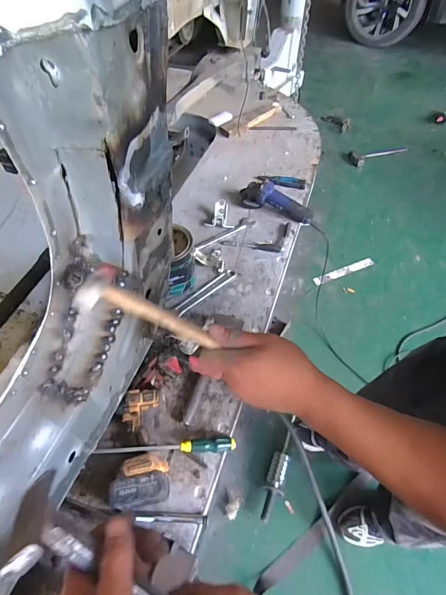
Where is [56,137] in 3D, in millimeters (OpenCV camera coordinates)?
(-168, -162, 358)

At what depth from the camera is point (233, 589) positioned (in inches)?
12.80

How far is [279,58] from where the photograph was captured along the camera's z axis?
7.755 feet

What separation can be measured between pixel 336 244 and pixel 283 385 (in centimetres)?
176.4

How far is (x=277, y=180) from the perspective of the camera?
149.5 cm

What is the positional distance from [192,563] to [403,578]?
33.01 inches

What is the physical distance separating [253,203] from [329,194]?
1.146 meters

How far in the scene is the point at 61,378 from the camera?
455 mm

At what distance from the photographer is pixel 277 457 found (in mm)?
1279

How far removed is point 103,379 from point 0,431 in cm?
12.4

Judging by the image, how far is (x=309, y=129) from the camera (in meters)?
1.782

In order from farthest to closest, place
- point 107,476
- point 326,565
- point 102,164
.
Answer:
1. point 326,565
2. point 107,476
3. point 102,164

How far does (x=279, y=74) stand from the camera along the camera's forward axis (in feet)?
7.709

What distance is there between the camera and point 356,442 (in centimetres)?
35.5

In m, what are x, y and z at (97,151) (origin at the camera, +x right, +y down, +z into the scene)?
(-0.126, -0.146, 0.354)

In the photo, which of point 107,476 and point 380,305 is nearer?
point 107,476

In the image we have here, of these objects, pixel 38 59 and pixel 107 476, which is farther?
pixel 107 476

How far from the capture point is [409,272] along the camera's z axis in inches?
74.51

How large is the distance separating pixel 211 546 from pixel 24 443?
40.33 inches

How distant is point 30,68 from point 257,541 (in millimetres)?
1334

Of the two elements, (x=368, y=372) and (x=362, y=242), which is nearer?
(x=368, y=372)

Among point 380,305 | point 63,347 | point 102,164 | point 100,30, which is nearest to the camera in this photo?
point 100,30

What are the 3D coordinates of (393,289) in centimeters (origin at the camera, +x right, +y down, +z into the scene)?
(87.6, -3.9, 182.4)
